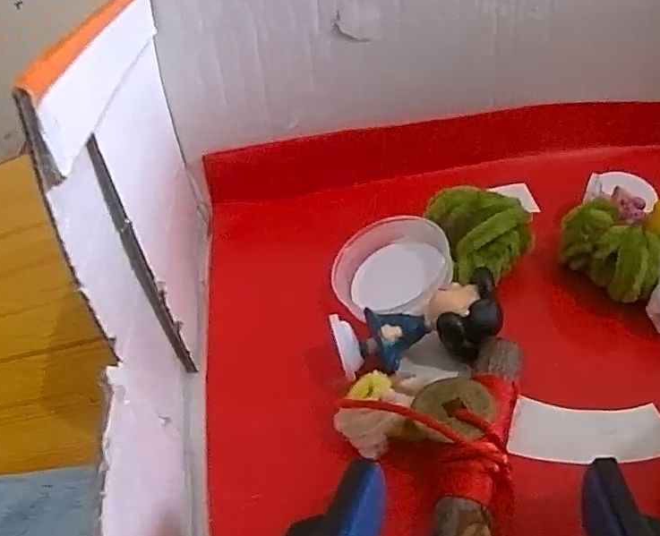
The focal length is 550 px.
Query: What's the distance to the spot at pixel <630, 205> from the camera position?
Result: 19 cm
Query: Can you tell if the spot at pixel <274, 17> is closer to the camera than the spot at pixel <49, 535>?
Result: No
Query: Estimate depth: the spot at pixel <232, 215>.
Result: 24 cm
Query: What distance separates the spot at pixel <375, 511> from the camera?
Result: 10 cm
